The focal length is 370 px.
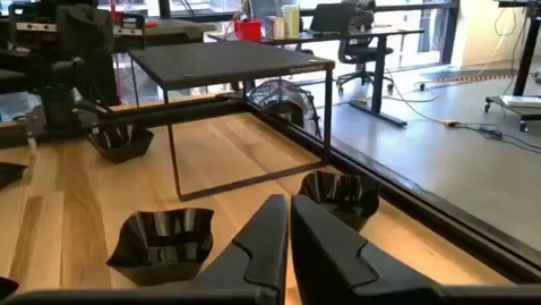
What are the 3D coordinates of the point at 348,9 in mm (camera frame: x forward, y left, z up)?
(2871, -603, 1115)

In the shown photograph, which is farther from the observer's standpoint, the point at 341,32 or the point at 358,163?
the point at 341,32

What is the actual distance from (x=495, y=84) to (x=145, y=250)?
15.994ft

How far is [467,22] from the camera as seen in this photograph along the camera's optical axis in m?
4.813

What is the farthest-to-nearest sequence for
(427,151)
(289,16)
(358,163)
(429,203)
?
1. (427,151)
2. (289,16)
3. (358,163)
4. (429,203)

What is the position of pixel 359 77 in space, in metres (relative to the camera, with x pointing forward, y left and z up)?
(3.998, -0.955, 0.809)

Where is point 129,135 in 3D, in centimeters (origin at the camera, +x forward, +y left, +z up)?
(60.1, 23.4, 2.8)

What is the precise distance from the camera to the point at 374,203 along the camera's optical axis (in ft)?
1.258

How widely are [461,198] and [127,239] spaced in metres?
2.139

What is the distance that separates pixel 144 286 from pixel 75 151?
0.376m

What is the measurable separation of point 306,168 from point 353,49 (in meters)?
3.323

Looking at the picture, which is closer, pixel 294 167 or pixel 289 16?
pixel 294 167

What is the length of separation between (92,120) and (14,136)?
0.430 ft

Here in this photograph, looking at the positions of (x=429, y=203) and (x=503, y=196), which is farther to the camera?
(x=503, y=196)

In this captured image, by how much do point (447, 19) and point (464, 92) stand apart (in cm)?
140.6

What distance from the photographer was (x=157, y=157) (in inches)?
22.88

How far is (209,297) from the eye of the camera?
1.39 inches

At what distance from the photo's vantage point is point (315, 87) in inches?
154.04

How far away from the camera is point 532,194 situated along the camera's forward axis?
2.133 meters

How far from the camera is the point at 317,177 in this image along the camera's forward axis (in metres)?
0.446

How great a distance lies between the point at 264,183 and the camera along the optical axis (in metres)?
0.498

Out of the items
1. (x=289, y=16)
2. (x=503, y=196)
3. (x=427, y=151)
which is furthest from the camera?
(x=427, y=151)

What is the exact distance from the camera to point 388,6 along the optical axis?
4.606 meters
